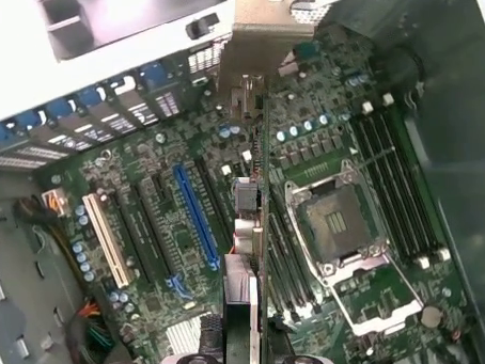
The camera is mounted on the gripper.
Guess how far the gpu at [252, 295] is from the lens.
130 mm.
What's the z-distance of the spot at [96, 269] from the camera?
369 mm.
What's the depth of the spot at [377, 116] in this frame?
387 mm.
